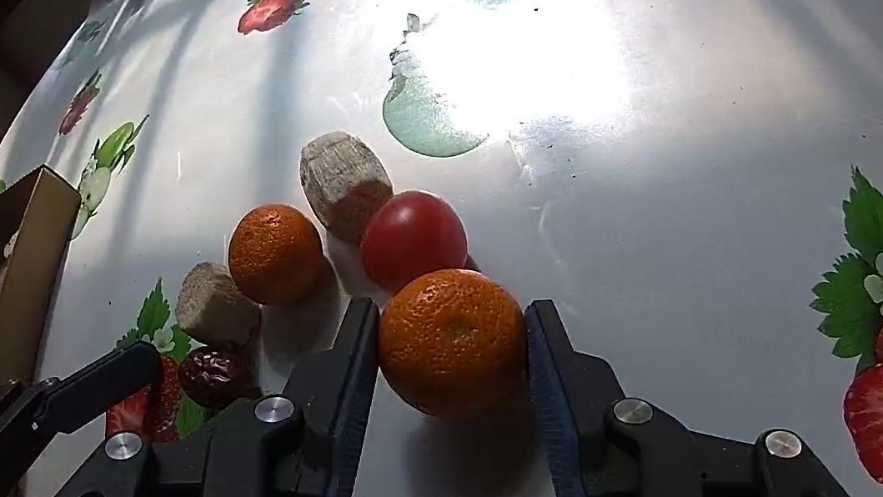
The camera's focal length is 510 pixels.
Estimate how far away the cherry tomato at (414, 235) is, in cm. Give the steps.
Actual span ~ 2.9 cm
Edge pixels: (361, 255), (458, 219)
Span in pixels = sqrt((458 - 361)**2 + (255 - 219)**2) = 103 px
Distance = focal length * actual span / span in pixels = 510 * 2.9 / 103 = 14.4 cm
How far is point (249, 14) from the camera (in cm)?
31.4
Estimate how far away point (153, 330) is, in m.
0.188
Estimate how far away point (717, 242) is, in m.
0.122
